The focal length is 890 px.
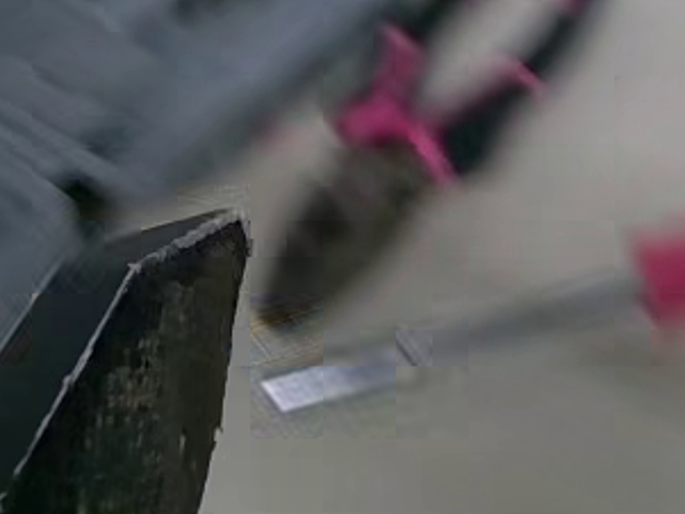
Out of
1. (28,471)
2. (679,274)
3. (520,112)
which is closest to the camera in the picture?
(28,471)

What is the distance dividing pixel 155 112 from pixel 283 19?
0.049 meters

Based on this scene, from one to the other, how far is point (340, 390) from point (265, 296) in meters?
0.033

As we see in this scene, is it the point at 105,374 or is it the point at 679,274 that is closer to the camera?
the point at 105,374

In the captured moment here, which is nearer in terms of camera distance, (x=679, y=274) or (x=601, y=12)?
(x=679, y=274)

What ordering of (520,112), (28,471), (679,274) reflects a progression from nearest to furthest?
1. (28,471)
2. (679,274)
3. (520,112)

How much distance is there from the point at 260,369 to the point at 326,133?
74 millimetres

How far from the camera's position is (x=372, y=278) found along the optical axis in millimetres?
212

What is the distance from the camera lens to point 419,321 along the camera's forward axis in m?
0.202

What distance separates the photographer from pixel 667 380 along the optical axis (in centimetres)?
17.3

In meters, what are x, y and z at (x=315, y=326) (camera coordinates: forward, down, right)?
(0.208, 0.015, -0.006)

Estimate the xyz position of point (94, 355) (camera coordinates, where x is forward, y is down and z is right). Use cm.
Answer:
(6.7, 0.7, -1.7)

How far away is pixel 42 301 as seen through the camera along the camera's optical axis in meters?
0.072

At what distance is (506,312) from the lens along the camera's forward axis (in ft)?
0.650

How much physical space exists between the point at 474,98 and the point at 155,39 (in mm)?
102

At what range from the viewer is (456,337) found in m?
0.197

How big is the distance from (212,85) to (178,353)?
0.187 m

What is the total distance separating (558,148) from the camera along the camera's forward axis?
22.5 centimetres

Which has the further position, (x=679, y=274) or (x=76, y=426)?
(x=679, y=274)

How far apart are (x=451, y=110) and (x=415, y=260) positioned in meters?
0.051

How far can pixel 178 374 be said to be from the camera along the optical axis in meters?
0.082

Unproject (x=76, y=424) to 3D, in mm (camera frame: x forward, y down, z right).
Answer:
(65, 11, -18)

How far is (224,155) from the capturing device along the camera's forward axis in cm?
25.0
